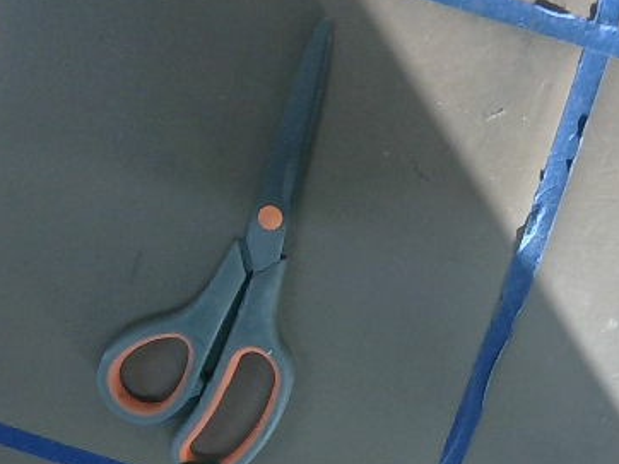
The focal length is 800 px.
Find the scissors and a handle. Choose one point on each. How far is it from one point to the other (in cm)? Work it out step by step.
Scissors: pixel (209, 362), depth ≈ 33.5 cm
Handle: pixel (240, 410), depth ≈ 34.1 cm
Offset across the image ≈ 2.4 cm
Depth offset = 34.1 - 33.5 = 0.6 cm
Total distance = sqrt(offset across the image^2 + depth offset^2) = sqrt(2.4^2 + 0.6^2) = 2.5 cm
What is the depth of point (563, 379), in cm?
33.2
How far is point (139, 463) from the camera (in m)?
0.354
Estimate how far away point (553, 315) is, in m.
0.326
